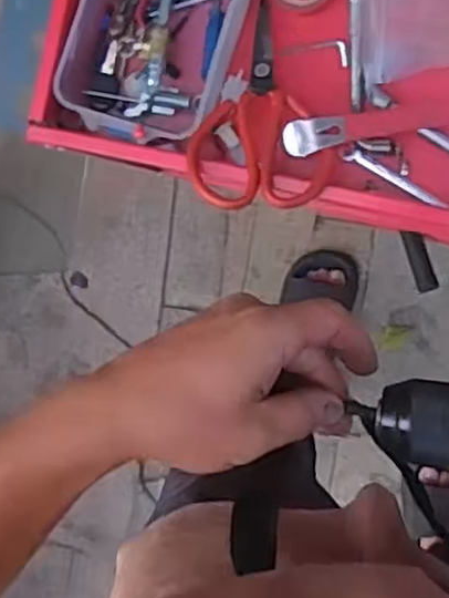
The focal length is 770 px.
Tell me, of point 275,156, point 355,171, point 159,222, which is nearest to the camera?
point 275,156

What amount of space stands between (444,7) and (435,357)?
0.761 meters

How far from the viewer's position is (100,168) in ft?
4.242

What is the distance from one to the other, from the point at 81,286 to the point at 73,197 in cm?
15.2

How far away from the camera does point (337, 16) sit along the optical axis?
2.000 feet

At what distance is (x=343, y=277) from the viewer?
1.233 m

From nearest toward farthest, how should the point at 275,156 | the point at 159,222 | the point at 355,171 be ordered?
the point at 275,156
the point at 355,171
the point at 159,222

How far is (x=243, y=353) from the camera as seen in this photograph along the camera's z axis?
0.339m

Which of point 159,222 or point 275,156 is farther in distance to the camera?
point 159,222

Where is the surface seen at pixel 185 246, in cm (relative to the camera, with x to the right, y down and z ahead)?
(-6.7, -9.1, 131.4)

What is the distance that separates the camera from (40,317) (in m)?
1.392

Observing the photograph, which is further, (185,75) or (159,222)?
(159,222)

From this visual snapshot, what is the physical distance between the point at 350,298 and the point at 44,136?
0.729 metres

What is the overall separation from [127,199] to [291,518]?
0.864 m

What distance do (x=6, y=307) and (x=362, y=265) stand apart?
0.627 meters

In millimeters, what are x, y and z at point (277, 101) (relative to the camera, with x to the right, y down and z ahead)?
(41, -153, 591)

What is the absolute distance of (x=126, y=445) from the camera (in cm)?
33.5

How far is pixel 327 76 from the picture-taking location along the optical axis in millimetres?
613

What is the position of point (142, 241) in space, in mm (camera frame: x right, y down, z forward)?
(-141, -99, 1323)

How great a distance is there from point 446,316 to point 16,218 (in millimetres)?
741

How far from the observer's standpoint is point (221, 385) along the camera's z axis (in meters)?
0.335

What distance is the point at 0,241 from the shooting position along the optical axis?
4.407 feet

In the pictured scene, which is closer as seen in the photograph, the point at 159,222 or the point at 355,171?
the point at 355,171
